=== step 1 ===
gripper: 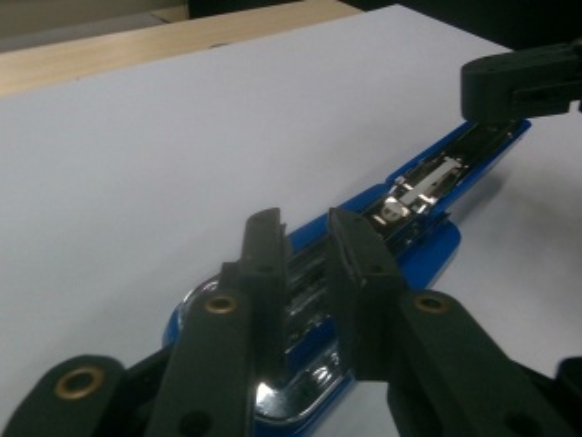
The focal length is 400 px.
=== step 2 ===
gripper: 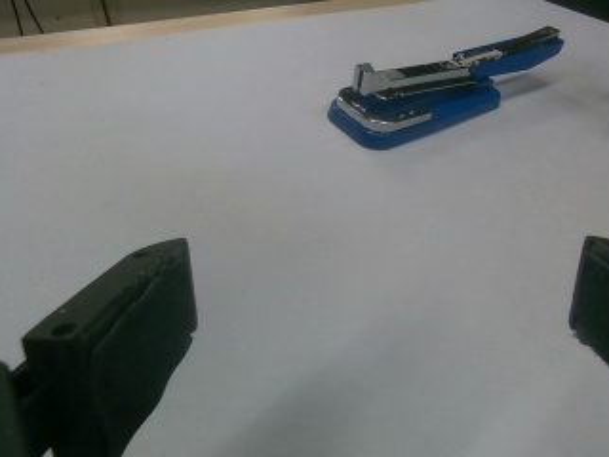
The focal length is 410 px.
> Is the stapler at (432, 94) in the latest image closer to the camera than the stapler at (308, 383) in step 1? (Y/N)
N.
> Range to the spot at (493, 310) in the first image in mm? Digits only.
170
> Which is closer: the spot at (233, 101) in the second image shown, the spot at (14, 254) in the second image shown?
spot at (14, 254) in the second image shown
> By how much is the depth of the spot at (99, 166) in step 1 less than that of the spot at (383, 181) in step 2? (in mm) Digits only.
48
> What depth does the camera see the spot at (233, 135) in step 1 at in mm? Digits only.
223
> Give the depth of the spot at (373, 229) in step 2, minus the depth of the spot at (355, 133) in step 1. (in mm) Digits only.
-46
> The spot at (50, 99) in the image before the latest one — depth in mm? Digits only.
215
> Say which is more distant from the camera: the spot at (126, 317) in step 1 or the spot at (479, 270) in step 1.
spot at (479, 270) in step 1
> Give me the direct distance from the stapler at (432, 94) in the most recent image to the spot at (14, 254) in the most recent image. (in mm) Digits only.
253
